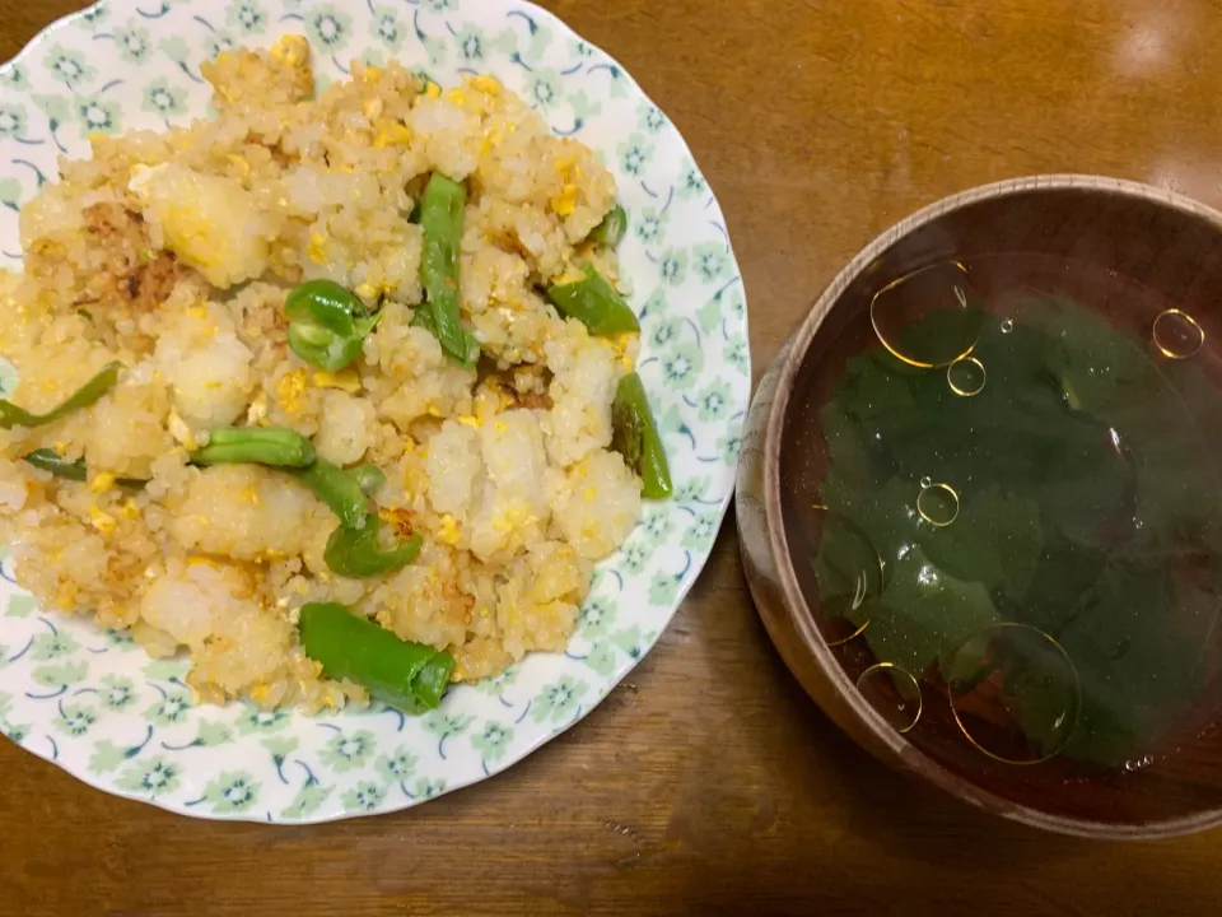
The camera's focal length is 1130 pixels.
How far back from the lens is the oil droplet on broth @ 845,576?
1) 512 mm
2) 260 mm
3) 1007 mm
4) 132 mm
2
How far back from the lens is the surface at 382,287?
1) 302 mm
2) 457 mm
1
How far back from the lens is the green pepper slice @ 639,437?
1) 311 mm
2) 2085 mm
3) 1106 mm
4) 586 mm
1
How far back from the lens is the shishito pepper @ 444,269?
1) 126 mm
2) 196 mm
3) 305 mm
3
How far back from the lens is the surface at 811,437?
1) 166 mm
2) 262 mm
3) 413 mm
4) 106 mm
2
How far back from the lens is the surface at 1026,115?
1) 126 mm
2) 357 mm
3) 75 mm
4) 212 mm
2
